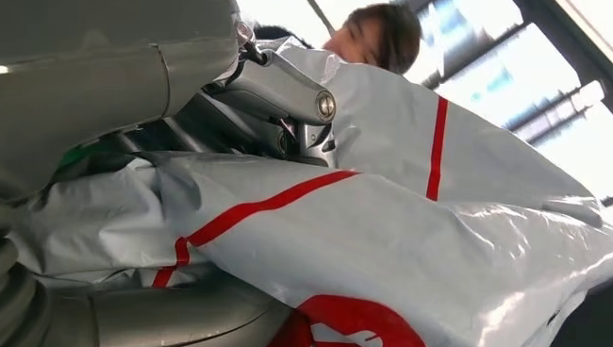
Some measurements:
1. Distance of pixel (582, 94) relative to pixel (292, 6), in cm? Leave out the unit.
218.1
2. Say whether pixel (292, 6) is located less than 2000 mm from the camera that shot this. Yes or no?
no
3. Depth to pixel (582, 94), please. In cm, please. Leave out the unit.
280.1
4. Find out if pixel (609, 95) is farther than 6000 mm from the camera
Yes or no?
no
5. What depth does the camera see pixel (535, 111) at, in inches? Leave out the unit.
114.4
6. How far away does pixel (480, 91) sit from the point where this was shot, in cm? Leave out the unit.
302.6
